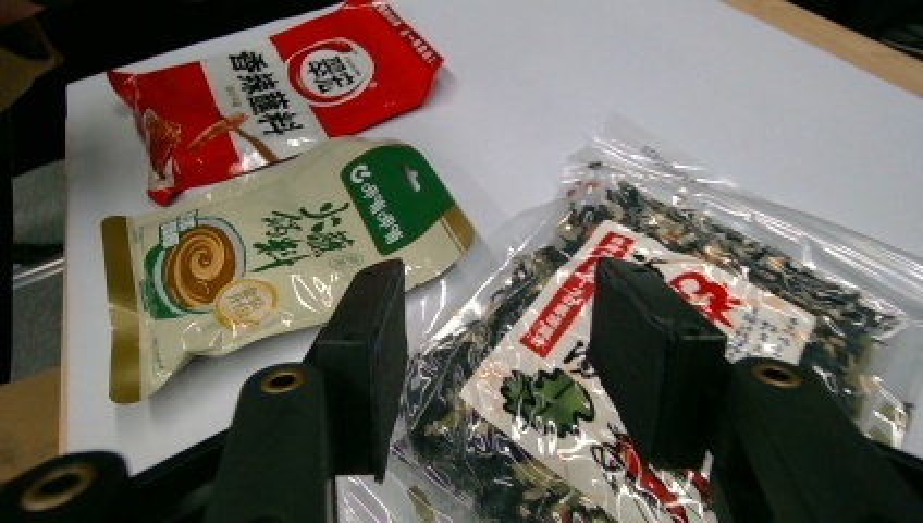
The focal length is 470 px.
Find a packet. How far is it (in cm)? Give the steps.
Position in the image: (231, 266)
Endpoints: (112, 313), (438, 178)
Span in the image = sqrt((438 - 112)**2 + (313 - 178)**2) = 353 px
Physical span ~ 17.7 cm
Distance = focal length * physical span / span in the image = 470 * 17.7 / 353 = 23.6 cm
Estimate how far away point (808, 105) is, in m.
0.299
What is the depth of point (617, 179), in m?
0.258
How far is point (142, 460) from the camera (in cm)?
20.2
